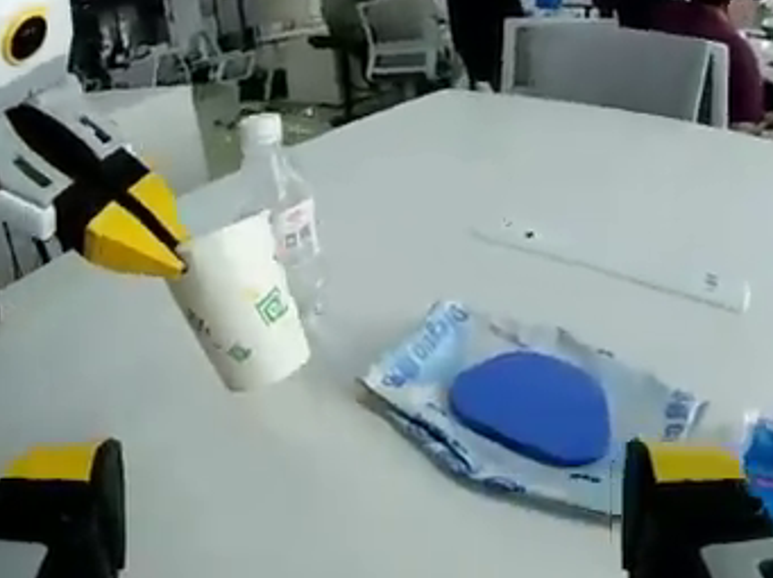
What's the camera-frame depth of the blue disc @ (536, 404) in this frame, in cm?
28
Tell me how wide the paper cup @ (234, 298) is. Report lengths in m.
0.05
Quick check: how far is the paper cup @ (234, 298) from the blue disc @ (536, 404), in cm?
20
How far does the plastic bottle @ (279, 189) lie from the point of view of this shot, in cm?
35
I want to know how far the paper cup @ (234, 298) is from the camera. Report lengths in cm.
22
